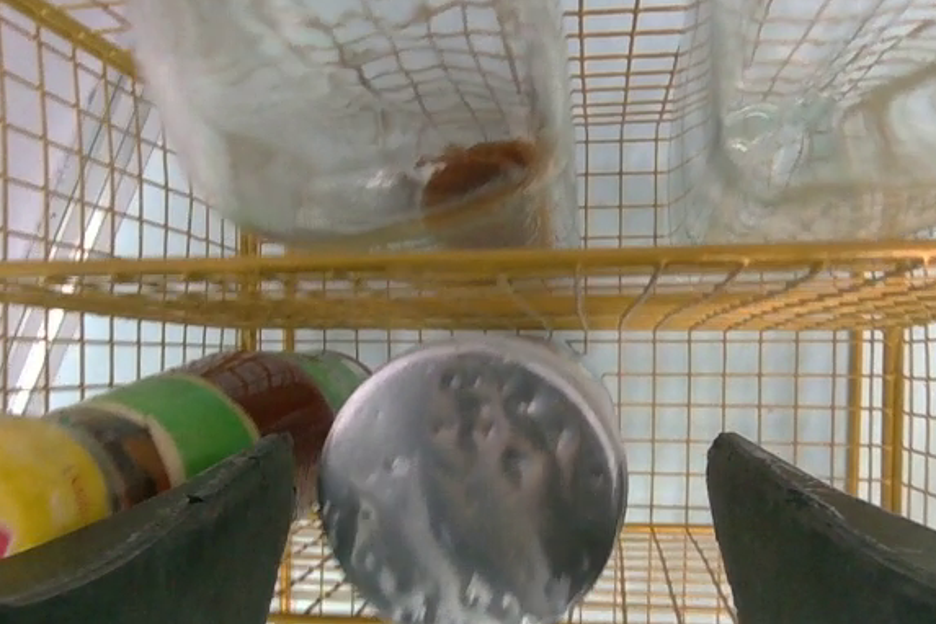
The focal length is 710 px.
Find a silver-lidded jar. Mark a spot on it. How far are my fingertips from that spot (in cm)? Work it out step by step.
Where the fingertips would meet: pixel (500, 453), depth ≈ 14.9 cm
Silver-lidded jar: pixel (471, 461), depth ≈ 12.7 cm
Ahead = object depth − fingertip depth = 12.7 − 14.9 = -2.2 cm
Right of the fingertips ≈ -0.5 cm
Down from the fingertips ≈ -0.1 cm
Straight-line distance = √(ahead² + right² + down²) = √((-2.2)² + (-0.5)² + (-0.1)²) = 2.3 cm
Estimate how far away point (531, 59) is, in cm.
8.8
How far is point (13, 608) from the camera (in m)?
0.07
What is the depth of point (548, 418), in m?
0.13
